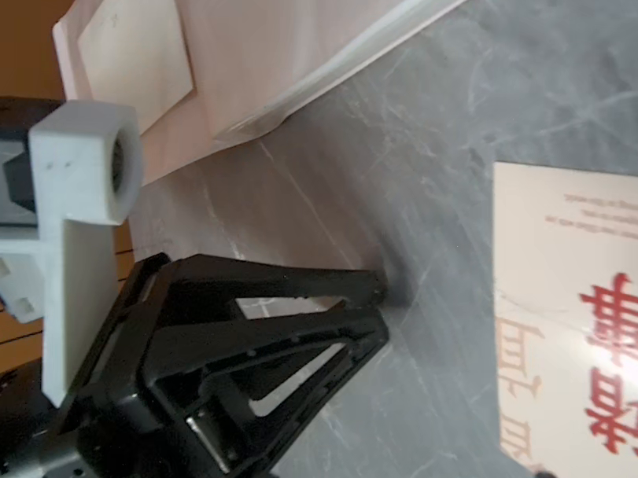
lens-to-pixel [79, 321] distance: 0.200 m
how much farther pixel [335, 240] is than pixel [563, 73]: 0.126 m
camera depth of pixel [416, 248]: 0.197 m
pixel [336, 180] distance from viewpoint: 0.242 m
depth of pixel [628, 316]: 0.124 m
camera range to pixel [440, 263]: 0.186 m
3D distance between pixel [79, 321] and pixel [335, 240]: 0.107 m
